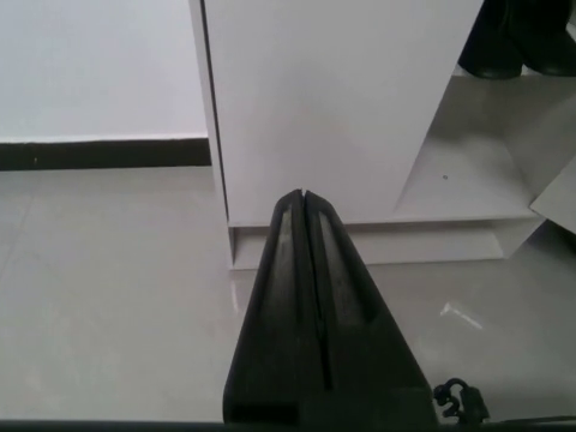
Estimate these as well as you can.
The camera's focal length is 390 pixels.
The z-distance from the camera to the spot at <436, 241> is 649 millimeters.
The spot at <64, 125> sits 623 millimeters from the camera.
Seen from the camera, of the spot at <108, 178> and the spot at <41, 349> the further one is the spot at <108, 178>.
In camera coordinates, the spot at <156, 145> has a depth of 668 millimeters.
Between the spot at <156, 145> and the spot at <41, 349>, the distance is 358 millimeters.
